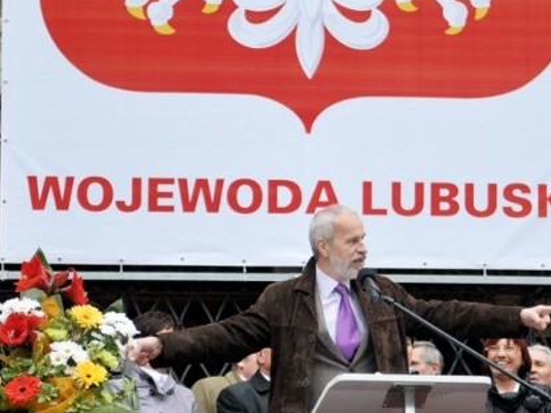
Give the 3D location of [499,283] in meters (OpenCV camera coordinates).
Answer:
(1.12, 0.38, 19.69)

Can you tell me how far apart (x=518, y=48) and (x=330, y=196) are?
1.33m

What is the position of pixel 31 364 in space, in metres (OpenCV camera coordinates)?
(-0.81, 0.52, 13.10)

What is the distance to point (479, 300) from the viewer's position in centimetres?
2052

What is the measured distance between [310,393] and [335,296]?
18.5 inches

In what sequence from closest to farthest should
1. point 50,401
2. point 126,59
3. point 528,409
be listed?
point 50,401
point 528,409
point 126,59

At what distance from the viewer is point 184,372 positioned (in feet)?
67.2

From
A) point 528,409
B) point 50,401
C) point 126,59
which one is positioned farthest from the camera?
point 126,59

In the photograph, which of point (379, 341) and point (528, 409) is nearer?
point (379, 341)

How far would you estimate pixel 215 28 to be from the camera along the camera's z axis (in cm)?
1985

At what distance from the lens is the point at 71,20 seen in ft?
64.6

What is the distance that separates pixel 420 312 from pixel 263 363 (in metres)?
2.83

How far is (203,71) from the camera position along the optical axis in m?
19.7

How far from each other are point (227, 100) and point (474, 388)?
7426mm

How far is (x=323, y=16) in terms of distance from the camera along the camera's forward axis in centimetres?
1997

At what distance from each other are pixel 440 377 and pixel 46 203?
7.37 meters

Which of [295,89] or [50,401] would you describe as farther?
[295,89]

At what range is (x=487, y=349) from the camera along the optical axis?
690 inches

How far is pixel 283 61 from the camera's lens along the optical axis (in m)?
19.8

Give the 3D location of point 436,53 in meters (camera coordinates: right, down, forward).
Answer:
(0.82, -0.77, 19.92)

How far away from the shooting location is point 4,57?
1957 centimetres

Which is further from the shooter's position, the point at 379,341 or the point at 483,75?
the point at 483,75

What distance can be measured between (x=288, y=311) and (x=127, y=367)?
794mm
